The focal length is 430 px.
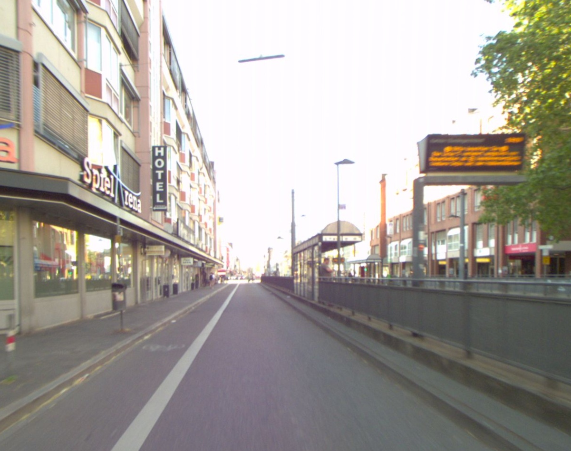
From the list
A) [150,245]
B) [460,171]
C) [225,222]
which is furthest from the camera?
[225,222]

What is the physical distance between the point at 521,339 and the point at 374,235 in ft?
251

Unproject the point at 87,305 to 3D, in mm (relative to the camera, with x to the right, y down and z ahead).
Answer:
(-6447, 2564, 13180)

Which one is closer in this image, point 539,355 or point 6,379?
point 539,355

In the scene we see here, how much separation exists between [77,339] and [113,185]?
5.09 meters

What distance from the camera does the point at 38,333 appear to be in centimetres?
982

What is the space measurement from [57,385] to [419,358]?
5.33 m

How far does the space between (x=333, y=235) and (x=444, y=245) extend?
39384 millimetres

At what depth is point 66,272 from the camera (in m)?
11.8

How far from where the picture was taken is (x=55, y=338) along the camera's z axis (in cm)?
962

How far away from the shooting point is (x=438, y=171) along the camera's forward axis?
7.30m

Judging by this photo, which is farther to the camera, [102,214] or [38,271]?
[102,214]

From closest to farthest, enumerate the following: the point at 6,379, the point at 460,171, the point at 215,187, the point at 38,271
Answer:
the point at 6,379, the point at 460,171, the point at 38,271, the point at 215,187

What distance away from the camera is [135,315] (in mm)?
15184

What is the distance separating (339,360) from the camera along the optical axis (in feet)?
26.7

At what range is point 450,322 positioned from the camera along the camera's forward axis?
575cm

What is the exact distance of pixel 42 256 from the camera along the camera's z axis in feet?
34.1

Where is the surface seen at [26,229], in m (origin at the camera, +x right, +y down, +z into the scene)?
(-6.01, 0.09, 9.51)

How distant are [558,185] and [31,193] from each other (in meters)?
27.9

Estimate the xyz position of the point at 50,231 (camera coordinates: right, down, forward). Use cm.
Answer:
(-742, 16, 1296)

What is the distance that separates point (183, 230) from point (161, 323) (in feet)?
46.2

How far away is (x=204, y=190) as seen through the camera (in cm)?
4890

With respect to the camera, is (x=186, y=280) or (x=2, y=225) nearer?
(x=2, y=225)
